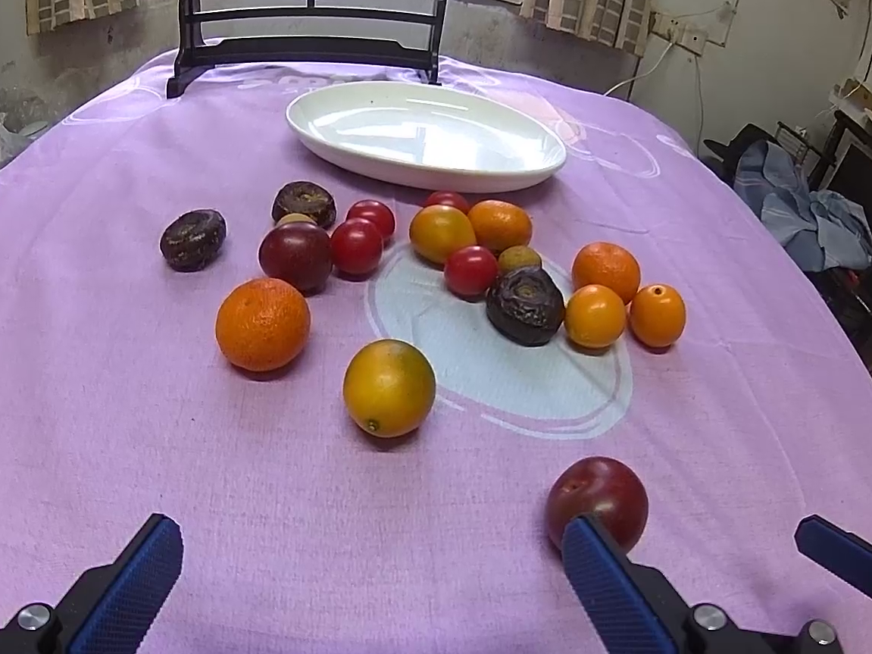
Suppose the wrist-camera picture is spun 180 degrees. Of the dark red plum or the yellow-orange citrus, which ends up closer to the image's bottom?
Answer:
The yellow-orange citrus
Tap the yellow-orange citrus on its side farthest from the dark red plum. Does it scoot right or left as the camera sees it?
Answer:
Right
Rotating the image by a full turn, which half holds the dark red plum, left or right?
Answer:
Right
